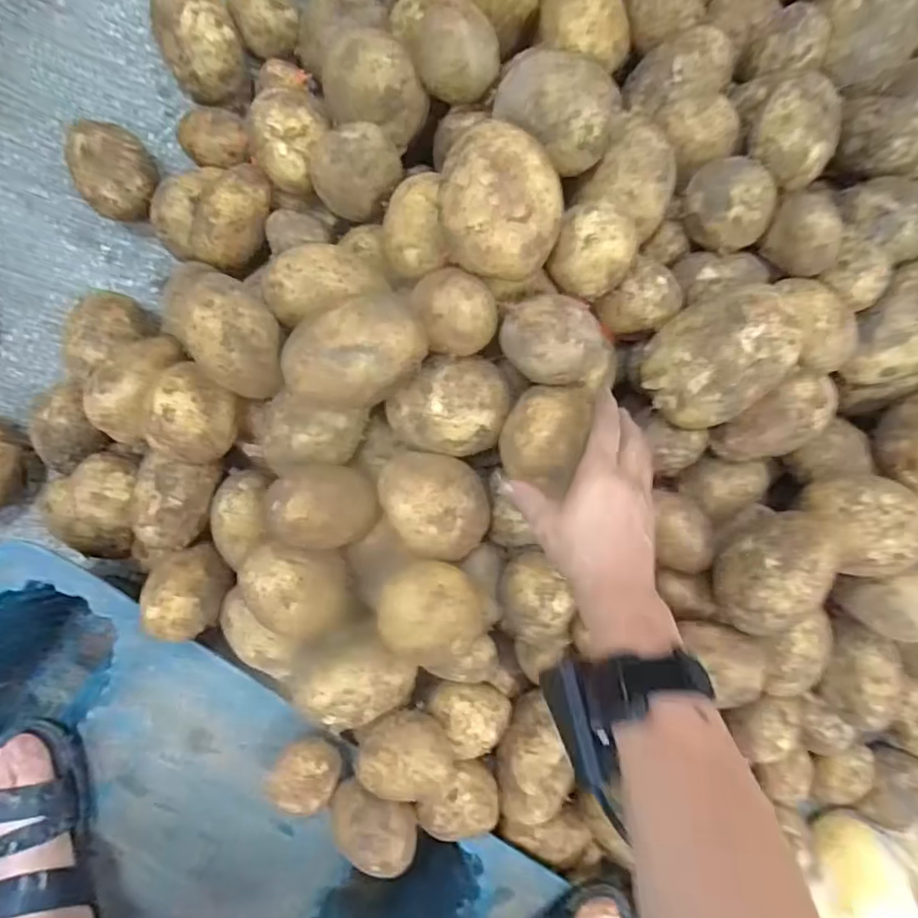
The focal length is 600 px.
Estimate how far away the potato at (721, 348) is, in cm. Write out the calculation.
Opposite edges: (653, 405), (788, 301)
Real span ~ 13.3 cm
Span in the image = sqrt((788 - 653)**2 + (405 - 301)**2) = 170 px
Depth = focal length * real span / span in the image = 600 * 13.3 / 170 = 46.9 cm
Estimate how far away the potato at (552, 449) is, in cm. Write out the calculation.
Opposite edges: (584, 387), (543, 493)
Real span ~ 8.7 cm
Span in the image = sqrt((584 - 543)**2 + (493 - 387)**2) = 114 px
Depth = focal length * real span / span in the image = 600 * 8.7 / 114 = 45.8 cm
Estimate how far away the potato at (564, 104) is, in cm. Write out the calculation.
Opposite edges: (510, 62), (607, 145)
Real span ~ 9.5 cm
Span in the image = sqrt((607 - 510)**2 + (145 - 62)**2) = 128 px
Depth = focal length * real span / span in the image = 600 * 9.5 / 128 = 44.5 cm
